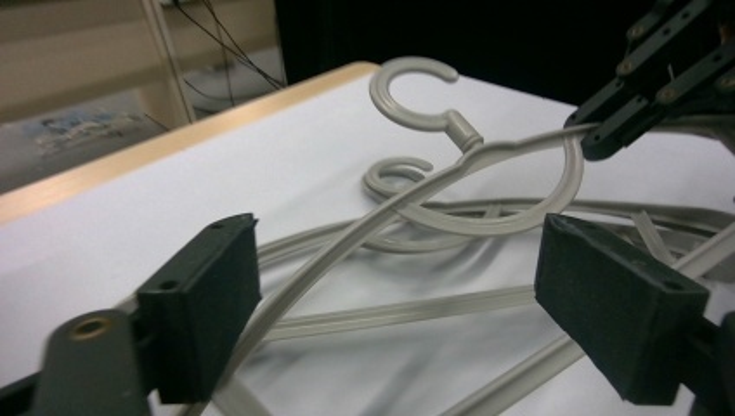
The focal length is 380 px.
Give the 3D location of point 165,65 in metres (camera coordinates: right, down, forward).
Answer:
(-0.776, -0.550, 1.434)

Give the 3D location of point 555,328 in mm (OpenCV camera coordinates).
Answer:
(122, 78, 244)

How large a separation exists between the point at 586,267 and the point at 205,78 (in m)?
1.845

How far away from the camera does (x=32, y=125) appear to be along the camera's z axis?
1.777 m

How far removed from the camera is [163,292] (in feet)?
0.212

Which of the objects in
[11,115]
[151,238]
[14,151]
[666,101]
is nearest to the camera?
[666,101]

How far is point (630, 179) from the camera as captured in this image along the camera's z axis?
371 millimetres

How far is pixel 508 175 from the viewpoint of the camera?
14.87 inches

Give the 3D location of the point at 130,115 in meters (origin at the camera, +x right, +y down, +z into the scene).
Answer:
(-1.185, -0.466, 1.869)

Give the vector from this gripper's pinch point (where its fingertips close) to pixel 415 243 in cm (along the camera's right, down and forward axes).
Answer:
(2.7, 2.0, 17.6)

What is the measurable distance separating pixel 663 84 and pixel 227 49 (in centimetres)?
164.5

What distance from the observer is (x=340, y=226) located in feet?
0.978

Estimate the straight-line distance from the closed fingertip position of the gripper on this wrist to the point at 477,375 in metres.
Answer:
0.149

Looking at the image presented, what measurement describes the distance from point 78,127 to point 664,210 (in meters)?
2.208

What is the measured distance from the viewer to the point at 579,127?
220mm

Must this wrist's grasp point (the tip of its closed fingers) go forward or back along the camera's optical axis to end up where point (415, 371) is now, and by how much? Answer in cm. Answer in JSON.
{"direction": "forward", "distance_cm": 10.8}

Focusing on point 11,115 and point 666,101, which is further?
point 11,115

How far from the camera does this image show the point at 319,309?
25.5cm

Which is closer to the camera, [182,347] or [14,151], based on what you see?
[182,347]

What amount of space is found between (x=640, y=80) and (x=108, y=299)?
36.4cm

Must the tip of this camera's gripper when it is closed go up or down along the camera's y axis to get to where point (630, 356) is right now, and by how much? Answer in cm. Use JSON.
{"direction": "down", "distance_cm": 2.0}

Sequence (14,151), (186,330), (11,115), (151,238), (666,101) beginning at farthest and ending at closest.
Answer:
(14,151), (11,115), (151,238), (666,101), (186,330)

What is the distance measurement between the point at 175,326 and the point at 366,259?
0.746 feet

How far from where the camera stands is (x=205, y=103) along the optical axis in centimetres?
174.3

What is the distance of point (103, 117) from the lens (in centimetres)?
184.4

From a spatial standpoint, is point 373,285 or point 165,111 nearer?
point 373,285
